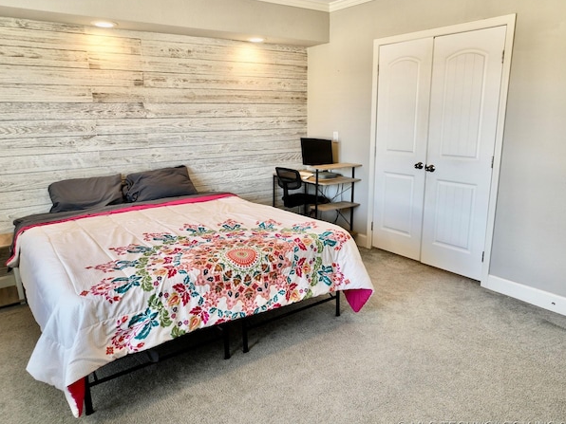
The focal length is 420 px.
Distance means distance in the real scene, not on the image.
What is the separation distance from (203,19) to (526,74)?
8.73 feet

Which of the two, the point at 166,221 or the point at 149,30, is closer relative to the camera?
the point at 166,221

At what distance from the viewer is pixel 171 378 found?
2304 mm

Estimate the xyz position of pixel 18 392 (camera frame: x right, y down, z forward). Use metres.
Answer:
(-1.40, 0.95, 2.21)

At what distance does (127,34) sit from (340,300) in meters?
2.95

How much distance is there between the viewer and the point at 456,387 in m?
2.18

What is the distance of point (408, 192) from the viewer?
3987 mm

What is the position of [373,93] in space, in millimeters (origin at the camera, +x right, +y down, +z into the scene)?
(903, -1181, 4121)

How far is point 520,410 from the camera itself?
6.58 feet

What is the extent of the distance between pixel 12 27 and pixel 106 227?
5.89 ft

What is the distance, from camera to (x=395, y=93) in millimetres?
3928

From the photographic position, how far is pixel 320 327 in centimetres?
283

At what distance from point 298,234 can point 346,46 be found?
101 inches

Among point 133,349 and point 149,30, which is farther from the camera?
point 149,30

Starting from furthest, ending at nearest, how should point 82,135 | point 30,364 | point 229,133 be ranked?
point 229,133, point 82,135, point 30,364

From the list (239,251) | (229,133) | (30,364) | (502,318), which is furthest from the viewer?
(229,133)

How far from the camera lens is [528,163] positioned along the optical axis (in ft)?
9.85

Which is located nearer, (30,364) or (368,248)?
(30,364)

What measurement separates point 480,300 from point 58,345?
113 inches

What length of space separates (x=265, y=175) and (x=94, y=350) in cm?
314

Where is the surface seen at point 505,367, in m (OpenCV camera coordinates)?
(1.27, 0.89, 2.34)

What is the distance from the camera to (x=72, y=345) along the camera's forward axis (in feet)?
6.04

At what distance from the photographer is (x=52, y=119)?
348 cm
